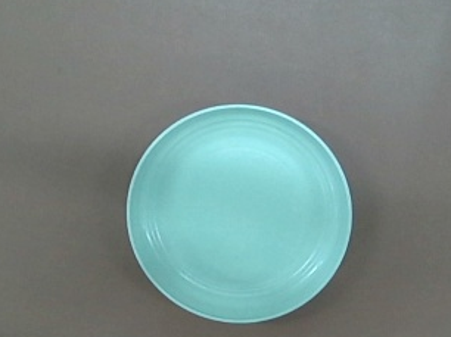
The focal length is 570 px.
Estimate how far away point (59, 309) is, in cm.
55.5
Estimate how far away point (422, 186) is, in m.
0.514
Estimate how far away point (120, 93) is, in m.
0.507
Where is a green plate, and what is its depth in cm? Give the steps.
Pixel: (239, 208)
Endpoints: (161, 135), (317, 291)
Span in pixels = √((317 - 161)² + (291 - 135)²) = 221 px
Physical span ≈ 19.7 cm
Distance from the camera = focal length · physical span / span in pixels = 570 · 19.7 / 221 = 50.8 cm
